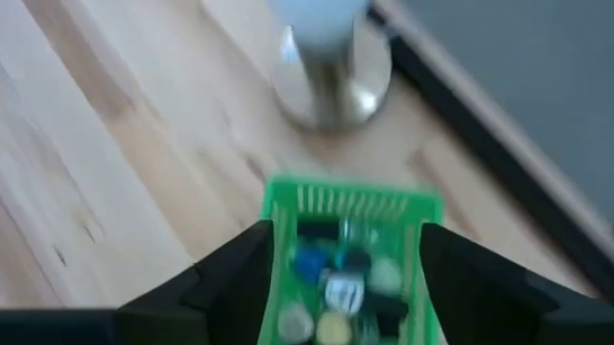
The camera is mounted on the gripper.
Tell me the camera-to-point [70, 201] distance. ~29.4 cm
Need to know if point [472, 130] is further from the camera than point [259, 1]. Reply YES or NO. NO
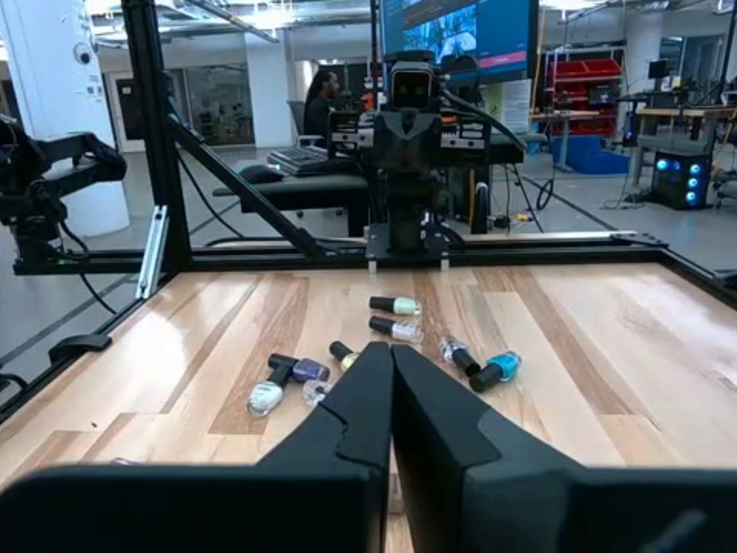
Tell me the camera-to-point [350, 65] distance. ~487.1 cm
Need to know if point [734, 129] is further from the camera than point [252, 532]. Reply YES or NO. YES
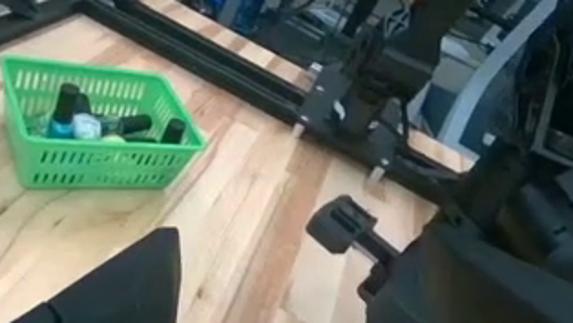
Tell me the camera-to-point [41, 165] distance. ~43.0 cm
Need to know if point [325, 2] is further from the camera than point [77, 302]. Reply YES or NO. YES
